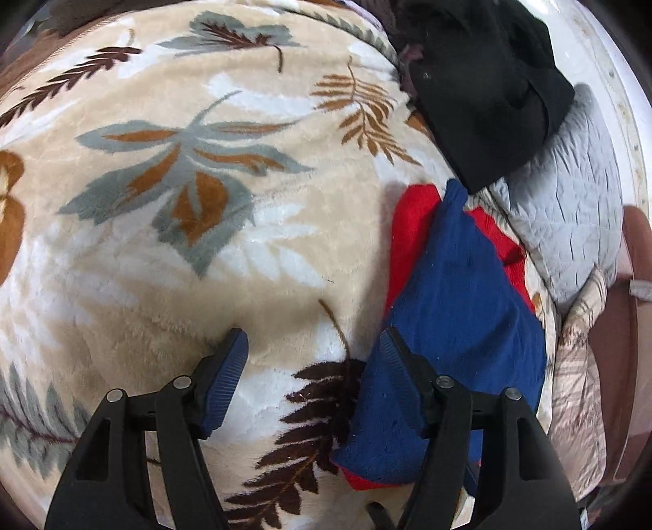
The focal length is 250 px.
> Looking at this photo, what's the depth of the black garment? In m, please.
0.209 meters
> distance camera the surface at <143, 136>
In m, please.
0.123 meters
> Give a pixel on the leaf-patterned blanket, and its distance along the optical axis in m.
<163, 245>, 0.108 meters
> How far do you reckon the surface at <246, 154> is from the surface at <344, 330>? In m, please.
0.128 meters
